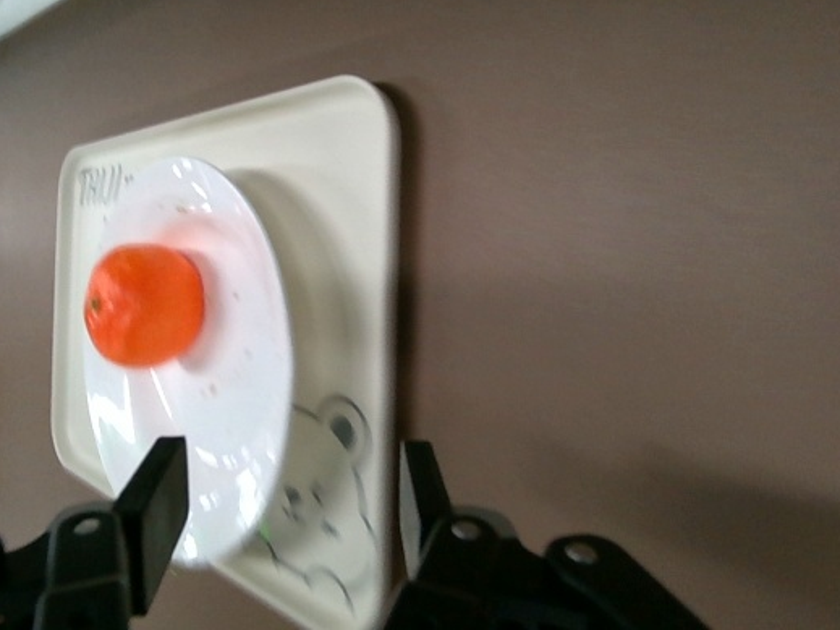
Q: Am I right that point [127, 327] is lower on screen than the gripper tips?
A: no
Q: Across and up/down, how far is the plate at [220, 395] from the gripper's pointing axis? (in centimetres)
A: 5.6 to the left, 5.3 down
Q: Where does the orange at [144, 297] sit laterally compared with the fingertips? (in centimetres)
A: 9.5 to the left
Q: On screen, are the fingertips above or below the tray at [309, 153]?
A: below
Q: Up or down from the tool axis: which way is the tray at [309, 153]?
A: up
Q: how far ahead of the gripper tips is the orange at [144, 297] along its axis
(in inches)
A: 7.5
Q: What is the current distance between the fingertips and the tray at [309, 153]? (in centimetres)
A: 19.3
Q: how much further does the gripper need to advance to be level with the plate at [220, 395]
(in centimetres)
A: 20.0
